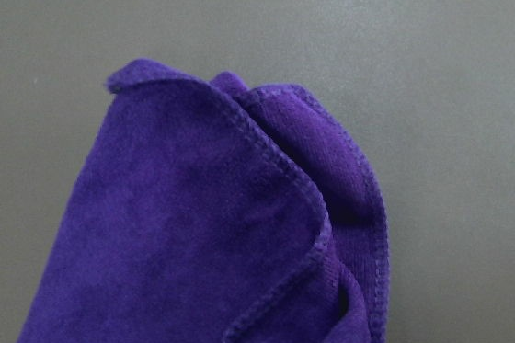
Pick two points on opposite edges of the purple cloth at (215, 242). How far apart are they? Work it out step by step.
Actual size ~ 12.8 cm
Opposite edges: (54, 242), (386, 242)
Apparent size = 386 - 54 = 332 px
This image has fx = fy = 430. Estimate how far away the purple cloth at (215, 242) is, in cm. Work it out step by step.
Distance = focal length * actual size / apparent size = 430 * 12.8 / 332 = 16.6 cm
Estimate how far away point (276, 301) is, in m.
0.152
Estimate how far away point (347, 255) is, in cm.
16.7
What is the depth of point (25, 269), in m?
0.168
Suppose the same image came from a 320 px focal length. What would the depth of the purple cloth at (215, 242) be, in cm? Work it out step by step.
Distance = focal length * actual size / apparent size = 320 * 12.8 / 332 = 12.3 cm
